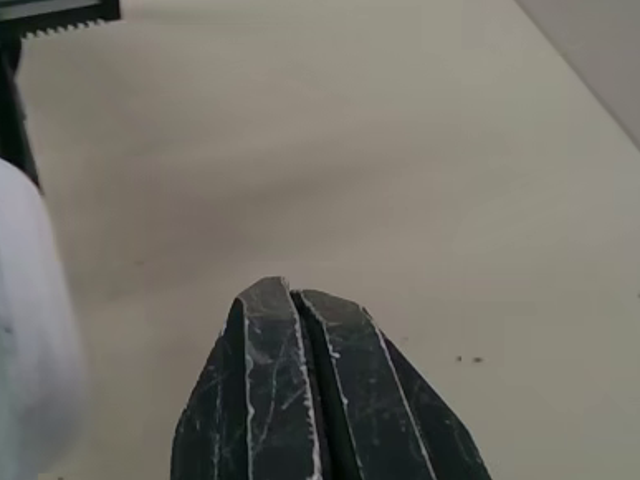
| distance the point at (396, 376) to the point at (348, 373) (inches) | 0.2 |
| straight-line distance the point at (303, 374) to the point at (214, 446) (inches) | 0.5 |
| distance the point at (434, 403) to the point at (315, 421) (inches) | 0.6 |
